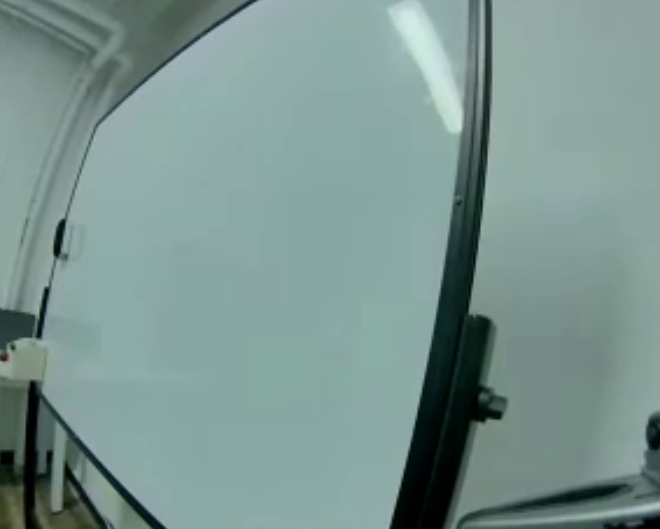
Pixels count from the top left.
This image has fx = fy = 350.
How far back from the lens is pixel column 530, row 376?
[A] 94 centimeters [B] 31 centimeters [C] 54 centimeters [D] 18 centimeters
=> C
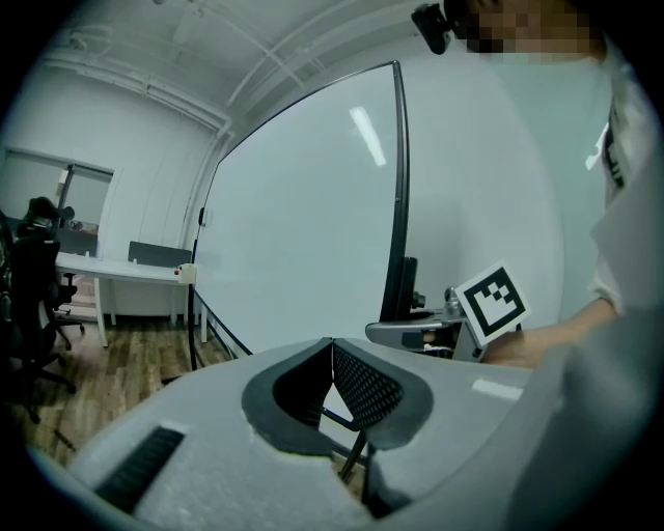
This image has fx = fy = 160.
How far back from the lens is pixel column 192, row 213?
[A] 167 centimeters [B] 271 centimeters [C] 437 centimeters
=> A
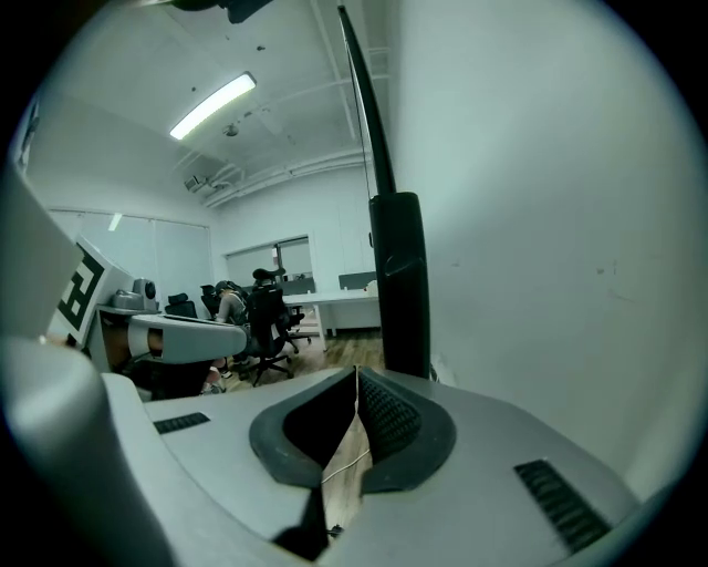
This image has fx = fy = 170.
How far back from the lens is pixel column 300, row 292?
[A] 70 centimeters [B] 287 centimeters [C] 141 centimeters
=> B
